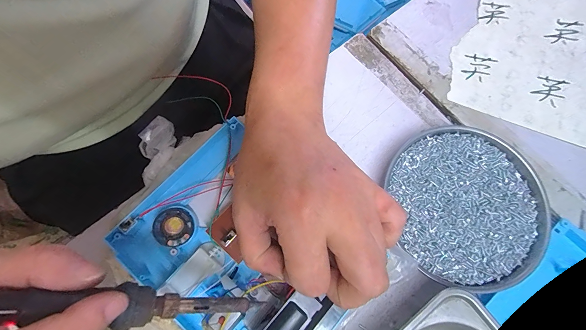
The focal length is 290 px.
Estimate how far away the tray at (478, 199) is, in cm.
25.1
